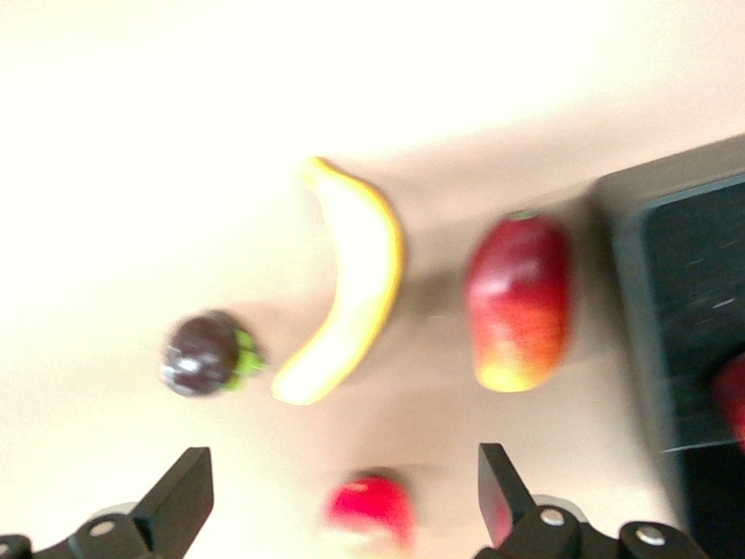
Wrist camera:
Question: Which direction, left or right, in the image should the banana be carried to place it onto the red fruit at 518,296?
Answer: Right.

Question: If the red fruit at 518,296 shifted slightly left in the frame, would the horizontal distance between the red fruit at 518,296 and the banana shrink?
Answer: Yes.

